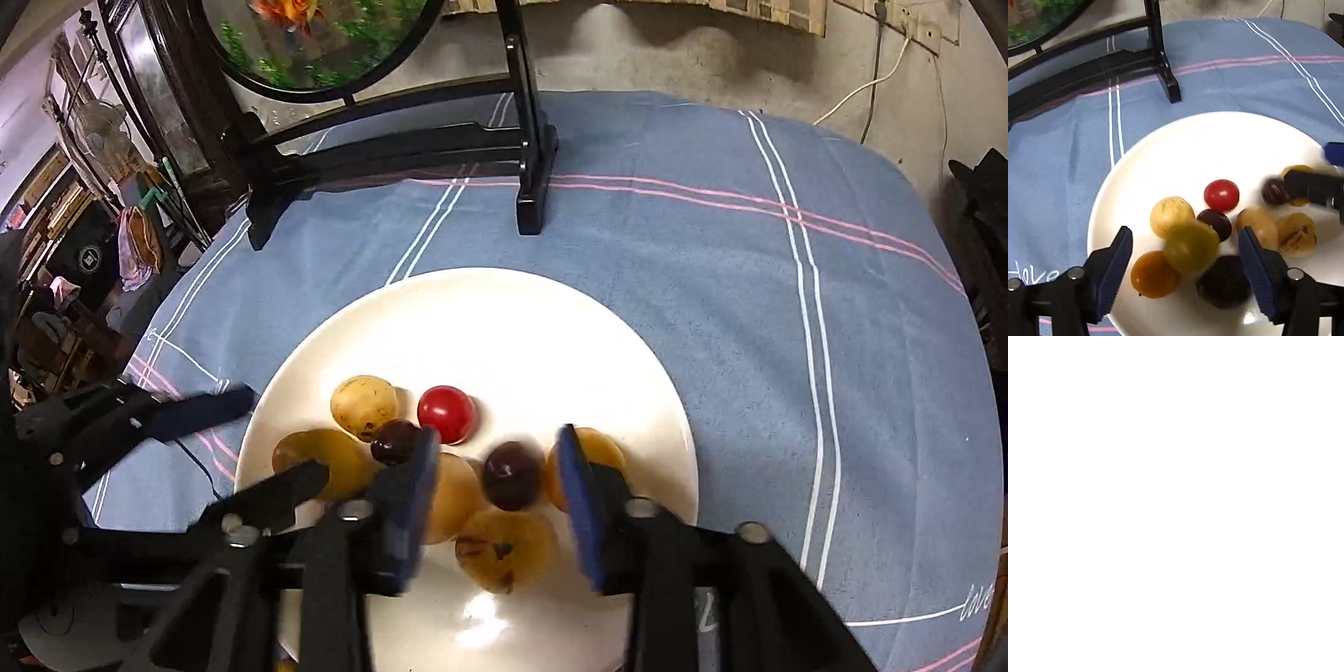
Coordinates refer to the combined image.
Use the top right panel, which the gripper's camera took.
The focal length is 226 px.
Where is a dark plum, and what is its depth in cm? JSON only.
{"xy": [1223, 287], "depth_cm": 15.0}
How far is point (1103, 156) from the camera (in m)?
0.259
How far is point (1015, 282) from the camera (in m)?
0.060
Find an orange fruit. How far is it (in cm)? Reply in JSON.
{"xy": [1153, 275], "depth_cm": 15.1}
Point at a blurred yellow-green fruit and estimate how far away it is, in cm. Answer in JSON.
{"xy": [1190, 247], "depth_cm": 13.5}
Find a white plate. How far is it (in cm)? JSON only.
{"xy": [1184, 144], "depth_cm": 23.4}
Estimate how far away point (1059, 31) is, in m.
0.223
